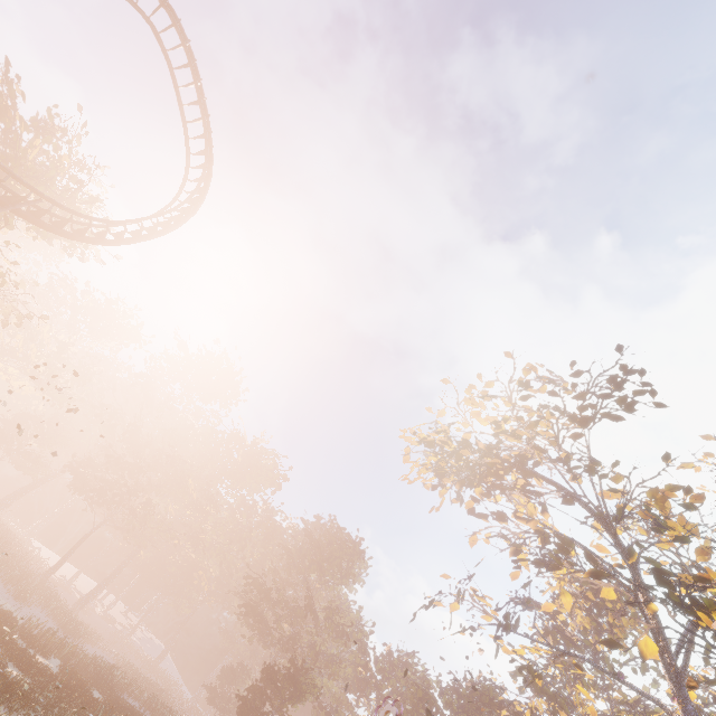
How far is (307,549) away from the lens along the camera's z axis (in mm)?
52875

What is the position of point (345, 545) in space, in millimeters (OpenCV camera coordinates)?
(-1863, 27137, 51844)

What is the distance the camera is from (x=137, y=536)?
52.7 metres

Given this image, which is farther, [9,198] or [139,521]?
[139,521]

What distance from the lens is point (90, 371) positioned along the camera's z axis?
5103 centimetres

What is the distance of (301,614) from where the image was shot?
44.6m

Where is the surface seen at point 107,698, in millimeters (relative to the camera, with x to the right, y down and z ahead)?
(-16446, 22406, 23547)

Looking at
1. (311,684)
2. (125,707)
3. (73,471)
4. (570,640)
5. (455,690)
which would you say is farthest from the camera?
(73,471)

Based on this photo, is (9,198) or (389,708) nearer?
(389,708)

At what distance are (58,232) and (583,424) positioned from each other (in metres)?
26.9

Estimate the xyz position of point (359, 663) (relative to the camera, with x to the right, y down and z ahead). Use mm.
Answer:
(216, 39342, 46031)

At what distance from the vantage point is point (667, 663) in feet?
55.8

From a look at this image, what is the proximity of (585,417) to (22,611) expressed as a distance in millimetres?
48684

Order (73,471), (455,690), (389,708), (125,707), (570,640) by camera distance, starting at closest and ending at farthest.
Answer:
(389,708) < (125,707) < (570,640) < (455,690) < (73,471)

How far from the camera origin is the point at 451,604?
68.4 feet

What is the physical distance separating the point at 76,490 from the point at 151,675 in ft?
113

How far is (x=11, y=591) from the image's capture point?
34094mm

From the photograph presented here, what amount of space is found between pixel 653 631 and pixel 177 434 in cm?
6159

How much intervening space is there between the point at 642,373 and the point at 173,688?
79.6 metres

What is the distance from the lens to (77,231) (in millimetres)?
17359

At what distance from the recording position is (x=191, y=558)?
6425 cm

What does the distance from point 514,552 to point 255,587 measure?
36419 mm
